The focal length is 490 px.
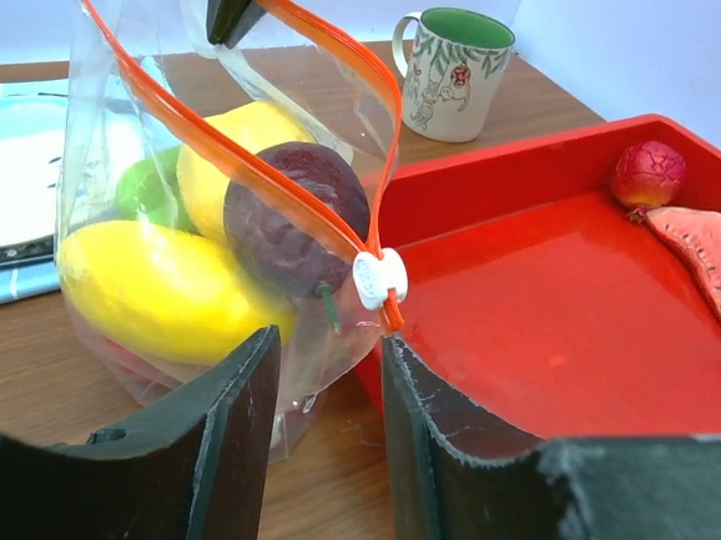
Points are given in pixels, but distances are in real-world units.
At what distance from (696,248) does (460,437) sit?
479 mm

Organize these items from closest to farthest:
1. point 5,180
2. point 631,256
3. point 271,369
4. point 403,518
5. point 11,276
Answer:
point 403,518 < point 271,369 < point 11,276 < point 5,180 < point 631,256

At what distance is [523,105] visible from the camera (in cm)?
64.5

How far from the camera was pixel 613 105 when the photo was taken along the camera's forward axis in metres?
0.704

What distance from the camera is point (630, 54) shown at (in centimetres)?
66.4

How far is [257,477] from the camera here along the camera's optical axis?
0.116 m

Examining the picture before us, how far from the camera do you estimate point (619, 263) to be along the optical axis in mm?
449

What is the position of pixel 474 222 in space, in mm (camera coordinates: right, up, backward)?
(105, 43, -448)

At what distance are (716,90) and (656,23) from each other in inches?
4.76

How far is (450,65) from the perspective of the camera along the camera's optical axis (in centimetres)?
48.7

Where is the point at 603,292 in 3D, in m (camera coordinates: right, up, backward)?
(0.209, -0.019, -0.419)

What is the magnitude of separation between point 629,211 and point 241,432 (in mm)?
522

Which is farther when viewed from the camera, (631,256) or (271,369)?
(631,256)

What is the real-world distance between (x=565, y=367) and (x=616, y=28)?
55.4 cm

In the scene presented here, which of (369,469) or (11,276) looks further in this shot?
(11,276)

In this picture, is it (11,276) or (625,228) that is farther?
(625,228)

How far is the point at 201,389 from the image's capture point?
100 mm

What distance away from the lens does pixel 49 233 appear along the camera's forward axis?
1.164 feet

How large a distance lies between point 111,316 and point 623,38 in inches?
29.49

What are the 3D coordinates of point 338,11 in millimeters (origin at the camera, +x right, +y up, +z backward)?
(-31, 361, -675)

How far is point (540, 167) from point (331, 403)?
0.289 m

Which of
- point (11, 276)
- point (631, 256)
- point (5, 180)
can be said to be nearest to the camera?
point (11, 276)

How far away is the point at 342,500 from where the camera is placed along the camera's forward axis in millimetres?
275
